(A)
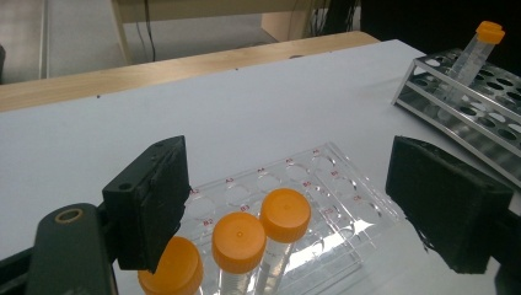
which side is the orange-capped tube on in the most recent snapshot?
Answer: Left
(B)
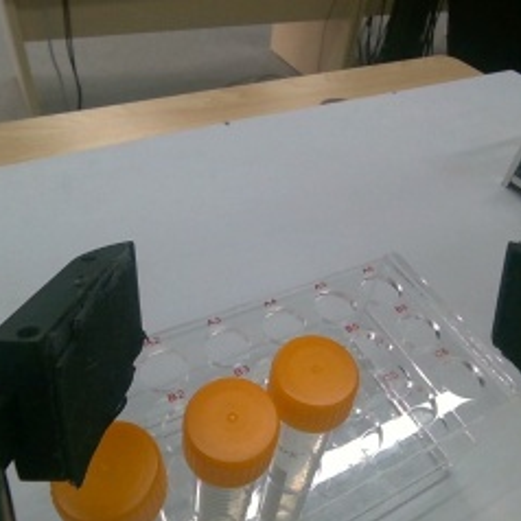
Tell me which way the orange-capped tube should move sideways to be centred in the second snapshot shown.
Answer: Right
